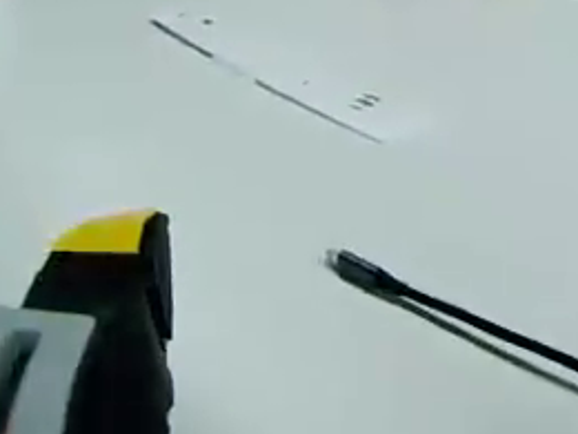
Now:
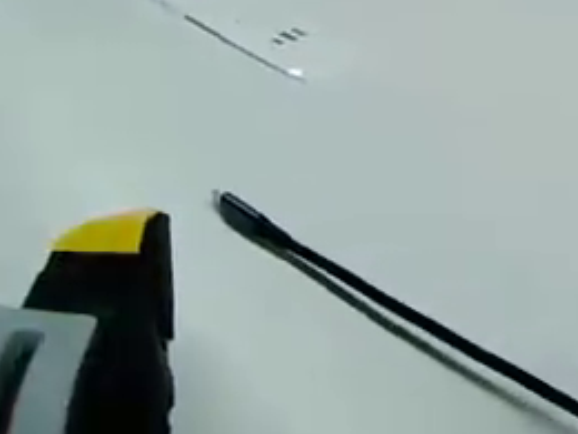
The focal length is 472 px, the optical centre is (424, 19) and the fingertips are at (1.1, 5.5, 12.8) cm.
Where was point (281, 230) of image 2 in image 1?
[398, 281]
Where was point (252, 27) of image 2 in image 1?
[326, 92]
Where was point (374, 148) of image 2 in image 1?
[460, 202]
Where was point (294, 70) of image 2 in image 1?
[374, 133]
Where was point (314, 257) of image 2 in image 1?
[431, 301]
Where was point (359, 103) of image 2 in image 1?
[438, 162]
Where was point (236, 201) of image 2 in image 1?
[354, 258]
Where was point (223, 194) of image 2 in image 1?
[339, 253]
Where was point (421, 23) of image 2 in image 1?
[479, 85]
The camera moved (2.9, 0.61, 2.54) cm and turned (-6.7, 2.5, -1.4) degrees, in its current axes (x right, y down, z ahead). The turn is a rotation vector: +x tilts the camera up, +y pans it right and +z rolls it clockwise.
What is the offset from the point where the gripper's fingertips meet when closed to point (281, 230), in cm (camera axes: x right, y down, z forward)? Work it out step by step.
In image 1: (398, 281)
Lens distortion: too large to triangulate
Estimated depth ≈ 14.6 cm
Right of the camera ≈ -5.0 cm
Down from the camera ≈ 7.3 cm
Offset = (right, down, depth) − fingertips = (-5.0, 7.3, 14.6) − (1.1, 5.5, 12.8) = (-6.1, 1.8, 1.8) cm
Between the fingers? no
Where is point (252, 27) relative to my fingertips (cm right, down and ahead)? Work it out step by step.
In image 1: (326, 92)
Lens distortion: too large to triangulate
Estimated depth ≈ 29.7 cm
Right of the camera ≈ -11.4 cm
Down from the camera ≈ 0.5 cm
Offset = (right, down, depth) − fingertips = (-11.4, 0.5, 29.7) − (1.1, 5.5, 12.8) = (-12.5, -5.0, 16.9) cm
Between the fingers? no
